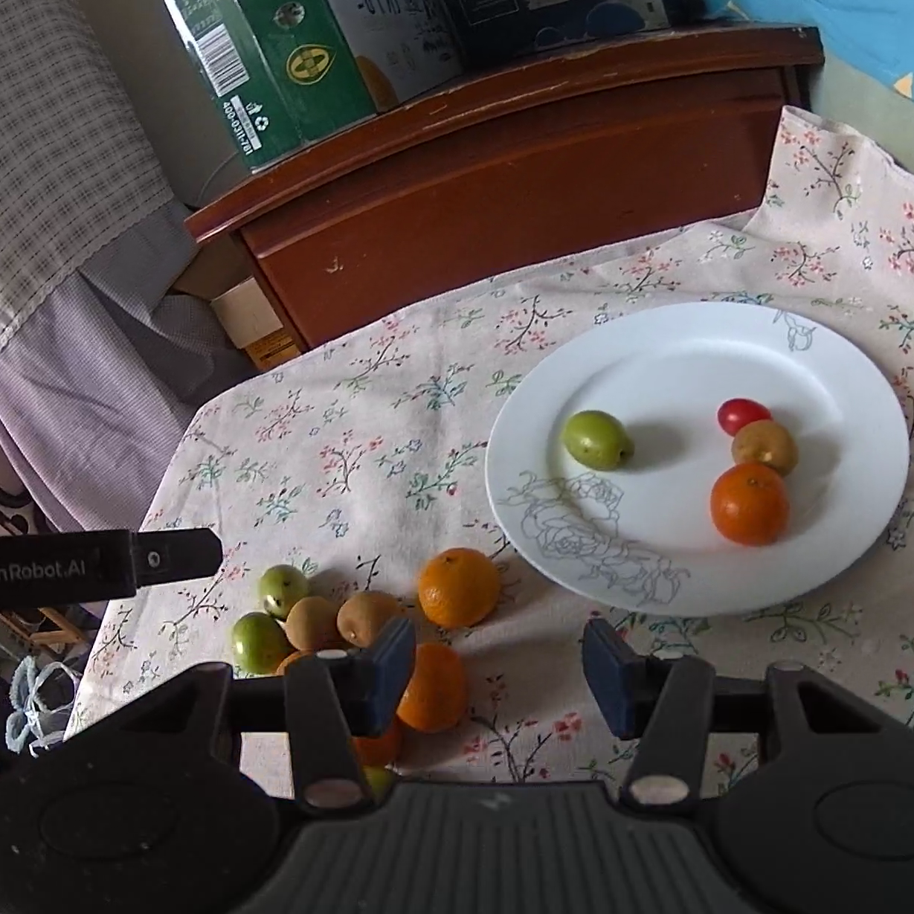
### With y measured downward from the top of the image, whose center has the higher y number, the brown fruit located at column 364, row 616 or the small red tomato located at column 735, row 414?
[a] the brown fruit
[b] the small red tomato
a

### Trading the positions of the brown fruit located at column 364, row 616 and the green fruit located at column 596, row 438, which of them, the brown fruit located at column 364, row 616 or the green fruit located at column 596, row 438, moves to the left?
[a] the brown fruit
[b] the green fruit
b

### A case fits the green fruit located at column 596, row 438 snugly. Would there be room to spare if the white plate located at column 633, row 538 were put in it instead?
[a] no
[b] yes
a

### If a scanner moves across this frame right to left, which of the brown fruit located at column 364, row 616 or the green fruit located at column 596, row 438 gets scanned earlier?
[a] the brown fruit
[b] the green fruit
b

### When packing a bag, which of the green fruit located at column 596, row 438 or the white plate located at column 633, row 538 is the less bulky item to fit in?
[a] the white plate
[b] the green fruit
b

